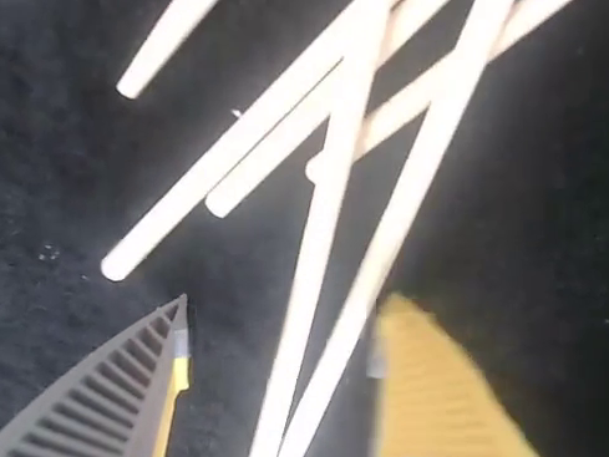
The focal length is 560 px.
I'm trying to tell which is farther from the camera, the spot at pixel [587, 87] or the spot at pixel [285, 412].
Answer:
spot at pixel [285, 412]
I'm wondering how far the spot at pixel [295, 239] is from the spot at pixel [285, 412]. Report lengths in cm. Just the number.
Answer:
4.6
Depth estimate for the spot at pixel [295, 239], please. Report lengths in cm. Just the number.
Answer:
12.4
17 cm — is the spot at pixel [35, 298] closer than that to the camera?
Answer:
yep
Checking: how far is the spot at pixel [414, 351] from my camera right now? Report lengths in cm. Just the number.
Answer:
10.9
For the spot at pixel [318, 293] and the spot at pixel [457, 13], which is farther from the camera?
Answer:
spot at pixel [318, 293]
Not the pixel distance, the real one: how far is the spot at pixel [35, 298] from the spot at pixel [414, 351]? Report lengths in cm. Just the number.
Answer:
8.5
